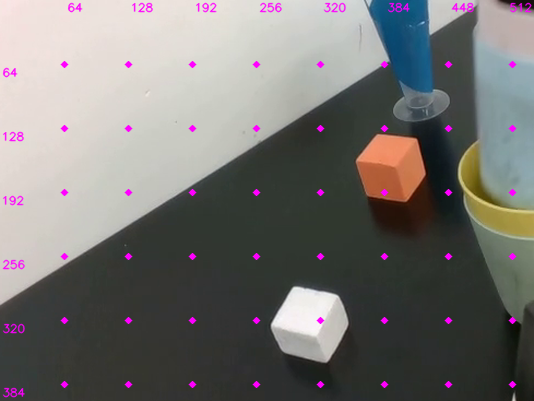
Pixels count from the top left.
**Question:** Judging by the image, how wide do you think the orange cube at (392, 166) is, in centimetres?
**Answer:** Approximately 5.4 centimetres.

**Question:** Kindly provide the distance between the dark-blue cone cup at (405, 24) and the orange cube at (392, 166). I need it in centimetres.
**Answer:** Approximately 12.9 centimetres.

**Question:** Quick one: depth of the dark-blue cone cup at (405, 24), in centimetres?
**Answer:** Approximately 53.5 centimetres.

